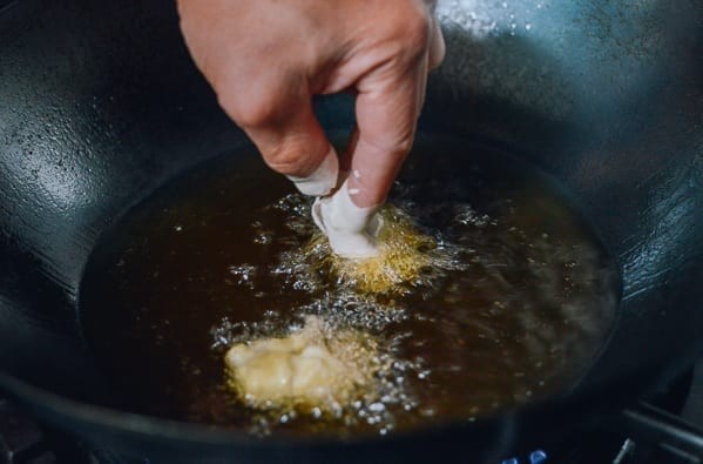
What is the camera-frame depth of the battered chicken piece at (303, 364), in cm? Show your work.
Edge pixels: (224, 358), (381, 368)
Real span across the view ~ 5.2 cm
Span in the image = sqrt((381 - 224)**2 + (368 - 358)**2) = 157 px
Focal length ~ 1180 px
Distance = focal length * real span / span in the image = 1180 * 5.2 / 157 = 39.1 cm
